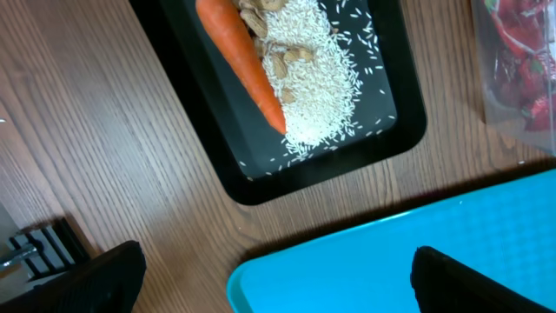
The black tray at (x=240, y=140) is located 19.8 cm from the end effector's fingertips.
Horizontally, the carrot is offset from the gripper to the left.
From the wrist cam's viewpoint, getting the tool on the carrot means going up.
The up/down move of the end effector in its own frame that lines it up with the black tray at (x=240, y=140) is 3.7 cm down.
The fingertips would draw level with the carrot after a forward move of 17.8 cm.
